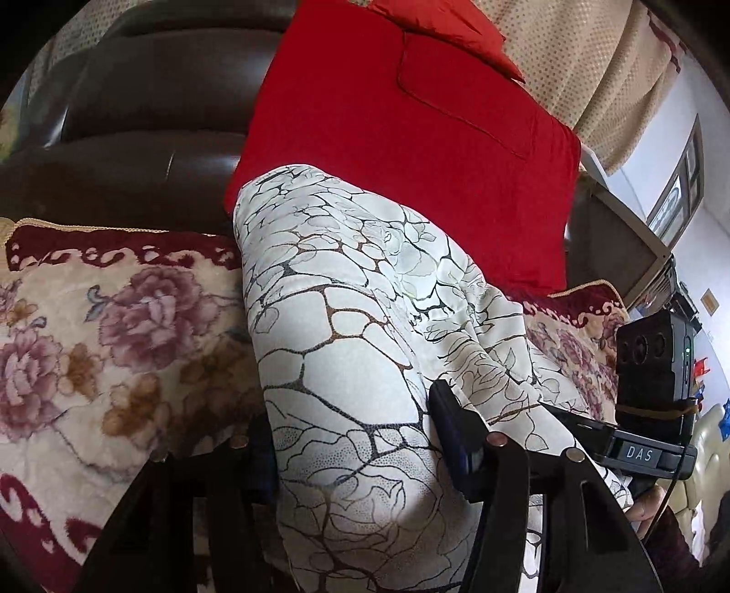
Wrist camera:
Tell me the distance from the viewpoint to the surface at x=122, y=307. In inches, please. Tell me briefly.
That's 7.5 inches.
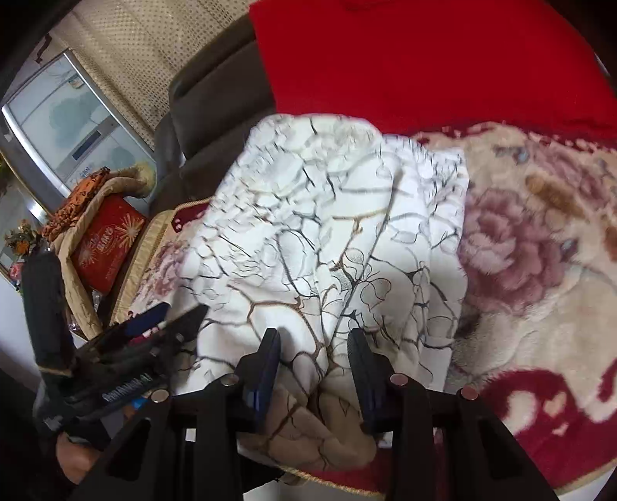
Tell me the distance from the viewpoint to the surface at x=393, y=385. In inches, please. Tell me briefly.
That's 2.7 inches.
